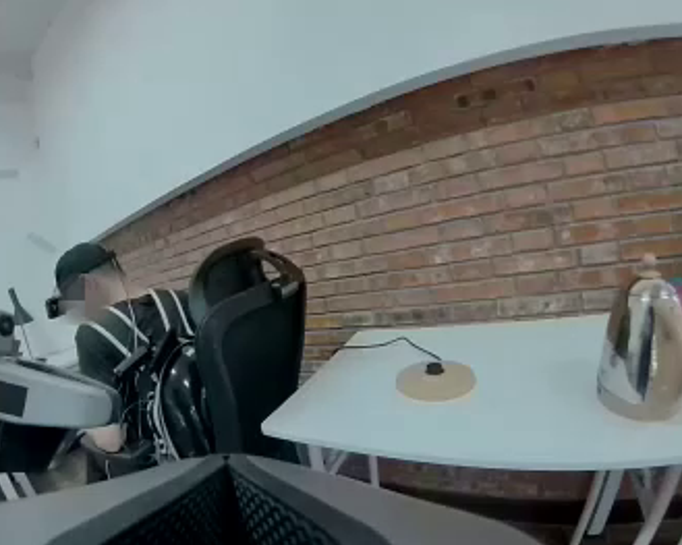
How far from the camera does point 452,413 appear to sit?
53.9 cm

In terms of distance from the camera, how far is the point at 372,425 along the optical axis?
1.762 ft

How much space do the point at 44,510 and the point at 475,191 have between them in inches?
40.90

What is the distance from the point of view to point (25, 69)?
156.5cm

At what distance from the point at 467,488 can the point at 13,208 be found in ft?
10.114

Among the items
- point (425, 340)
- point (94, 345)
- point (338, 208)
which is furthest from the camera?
point (338, 208)

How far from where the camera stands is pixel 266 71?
3.088 feet

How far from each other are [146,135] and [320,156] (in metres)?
0.823

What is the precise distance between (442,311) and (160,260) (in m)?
1.344

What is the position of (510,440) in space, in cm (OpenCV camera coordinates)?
(27.0, 24.0, 44.4)

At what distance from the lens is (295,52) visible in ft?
2.946

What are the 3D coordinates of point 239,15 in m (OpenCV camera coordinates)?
(-0.290, -0.935, 0.936)

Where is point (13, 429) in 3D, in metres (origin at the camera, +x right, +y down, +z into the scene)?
(-0.208, 0.105, 0.116)

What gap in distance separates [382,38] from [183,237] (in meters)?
1.150

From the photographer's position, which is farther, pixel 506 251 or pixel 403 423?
pixel 506 251

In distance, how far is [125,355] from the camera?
59.5 cm

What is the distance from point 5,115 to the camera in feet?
4.606

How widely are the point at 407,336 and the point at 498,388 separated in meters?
0.391

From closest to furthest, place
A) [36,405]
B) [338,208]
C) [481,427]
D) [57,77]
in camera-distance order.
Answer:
[36,405] < [481,427] < [338,208] < [57,77]

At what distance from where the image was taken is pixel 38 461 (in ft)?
0.417

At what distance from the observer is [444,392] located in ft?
1.952

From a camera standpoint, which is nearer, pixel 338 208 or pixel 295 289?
pixel 295 289

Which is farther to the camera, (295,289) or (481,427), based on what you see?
(295,289)
